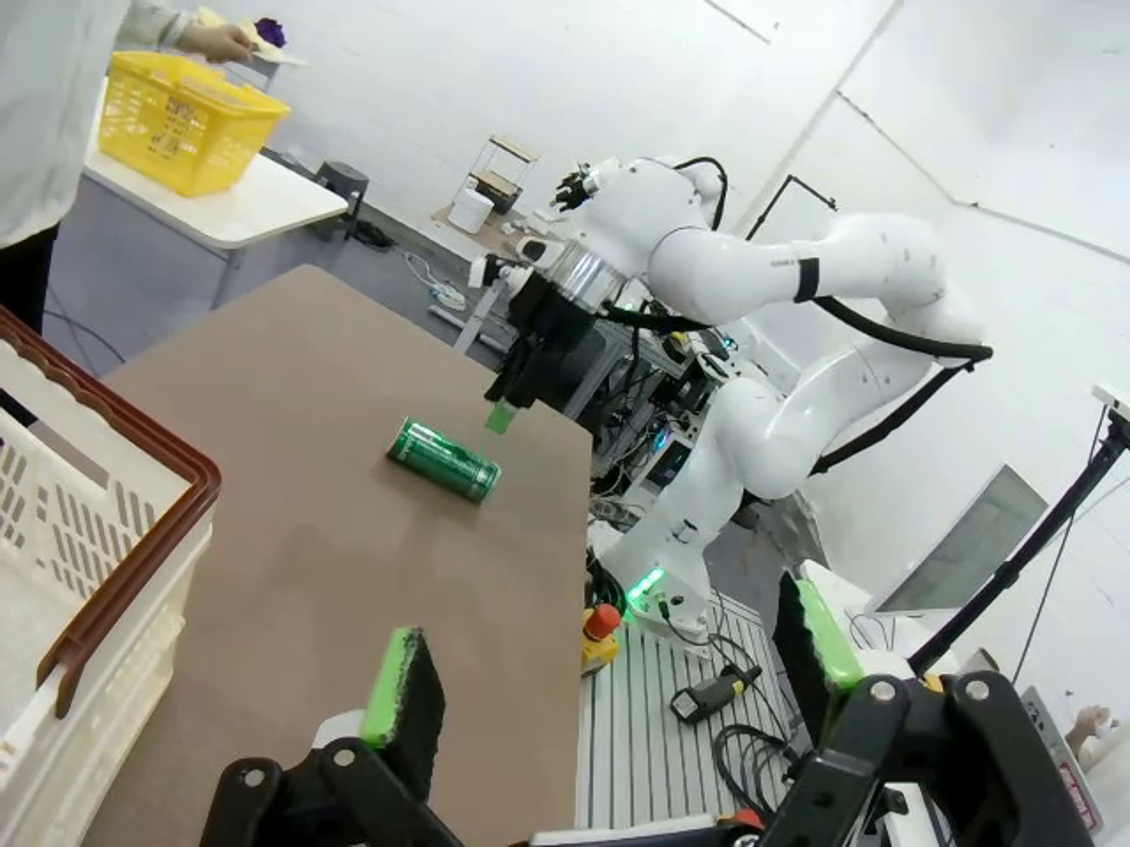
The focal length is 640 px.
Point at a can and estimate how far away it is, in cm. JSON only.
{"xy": [444, 459], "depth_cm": 74.6}
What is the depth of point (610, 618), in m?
0.808
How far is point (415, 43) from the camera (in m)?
3.112
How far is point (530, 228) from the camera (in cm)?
279.0
